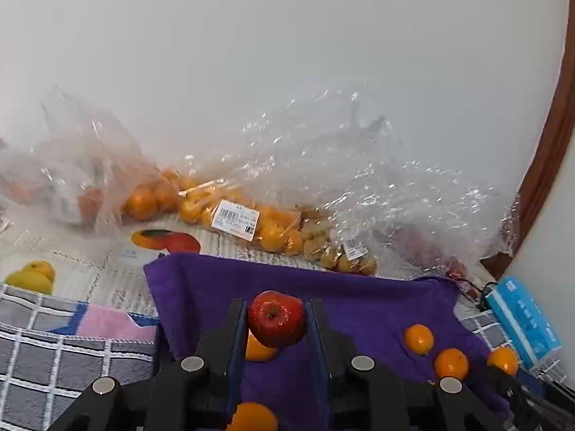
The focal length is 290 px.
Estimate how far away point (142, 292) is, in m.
0.255
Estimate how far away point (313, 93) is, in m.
0.382
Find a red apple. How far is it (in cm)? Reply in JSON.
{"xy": [276, 316], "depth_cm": 10.9}
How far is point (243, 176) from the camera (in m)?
0.369
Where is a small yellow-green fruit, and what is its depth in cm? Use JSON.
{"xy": [40, 266], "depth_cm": 22.3}
